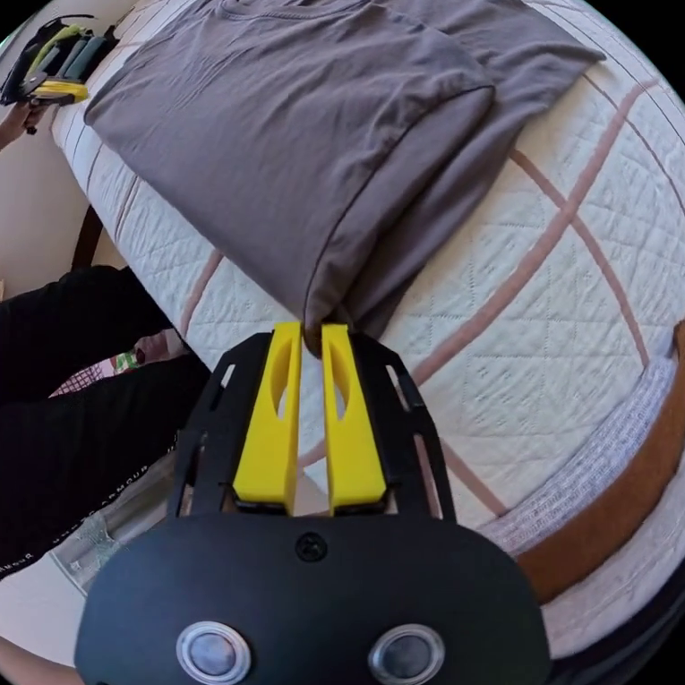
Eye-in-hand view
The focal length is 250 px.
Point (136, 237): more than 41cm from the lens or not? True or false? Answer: False.
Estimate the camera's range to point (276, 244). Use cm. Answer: 16.5
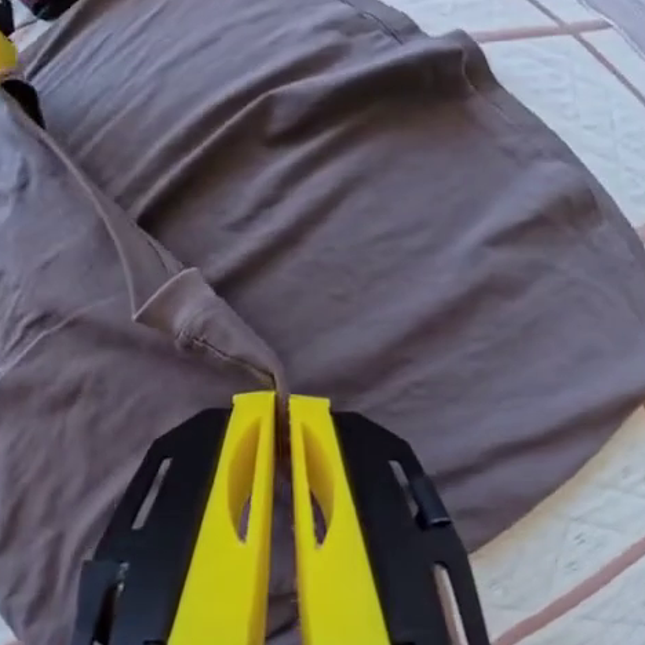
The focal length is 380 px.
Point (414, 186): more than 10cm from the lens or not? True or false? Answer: True.
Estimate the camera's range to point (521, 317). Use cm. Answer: 19.7
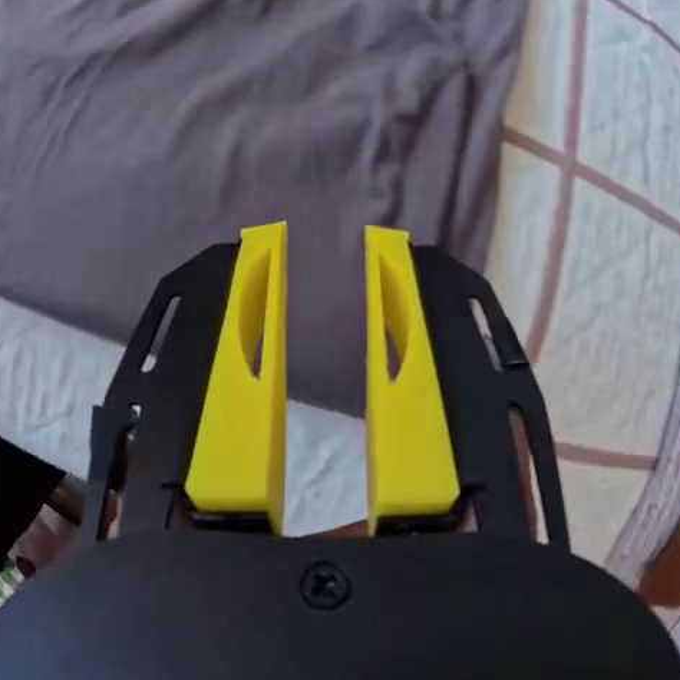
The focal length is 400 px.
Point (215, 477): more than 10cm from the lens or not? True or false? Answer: False.
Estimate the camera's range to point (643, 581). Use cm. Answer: 23.4
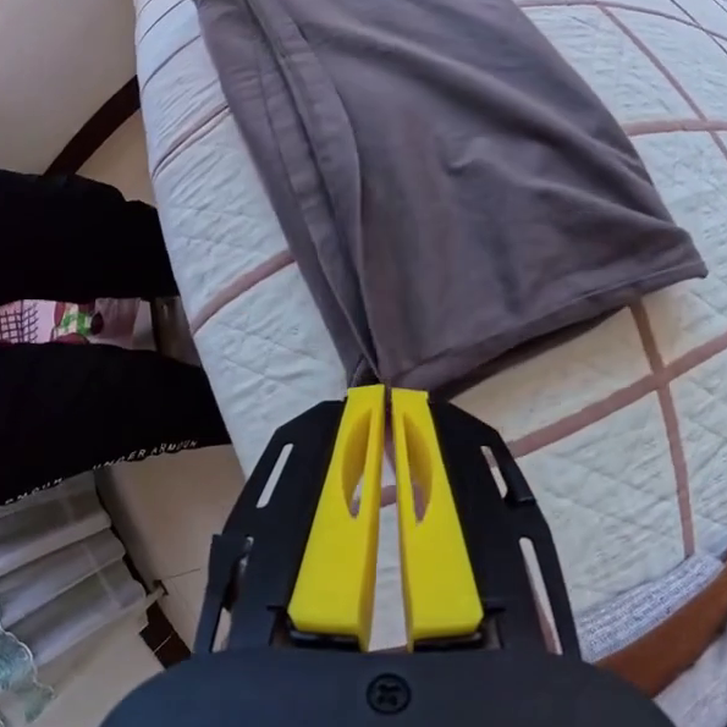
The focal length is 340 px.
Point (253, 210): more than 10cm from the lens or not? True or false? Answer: True.
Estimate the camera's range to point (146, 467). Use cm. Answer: 93.6
